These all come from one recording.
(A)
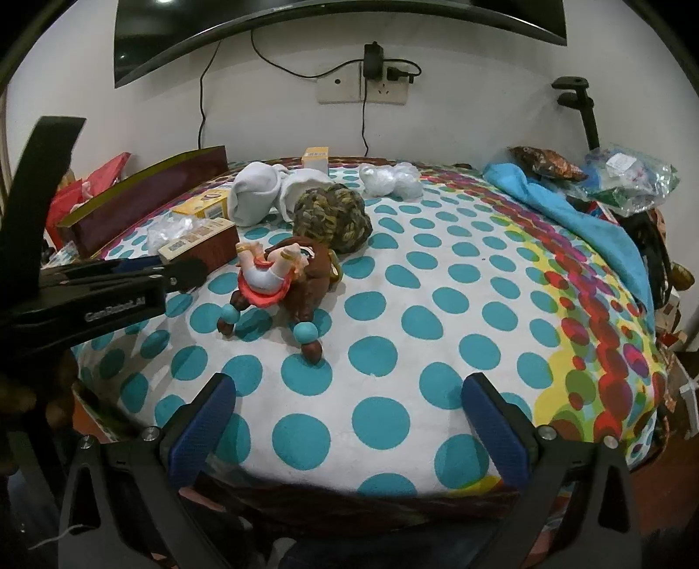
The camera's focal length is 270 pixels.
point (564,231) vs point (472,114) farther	point (472,114)
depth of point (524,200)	0.30 m
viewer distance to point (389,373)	0.12 m
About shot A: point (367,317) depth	0.15 m
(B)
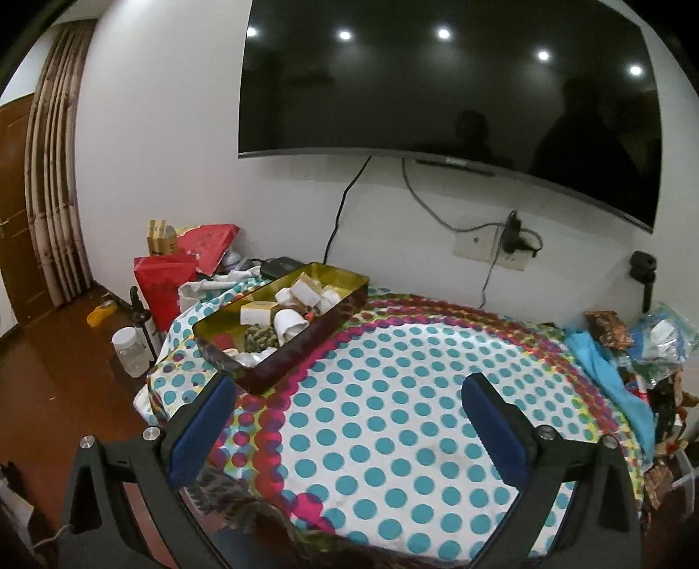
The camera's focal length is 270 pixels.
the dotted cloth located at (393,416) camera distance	0.33 m
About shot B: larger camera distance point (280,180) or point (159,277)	point (280,180)
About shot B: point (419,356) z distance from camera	0.44 m
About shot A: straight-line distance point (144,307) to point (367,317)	0.12 m
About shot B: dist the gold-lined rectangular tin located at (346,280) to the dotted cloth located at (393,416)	0.34 m
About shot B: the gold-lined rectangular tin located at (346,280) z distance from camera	0.60 m
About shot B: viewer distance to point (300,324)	0.39 m
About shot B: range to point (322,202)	0.62 m
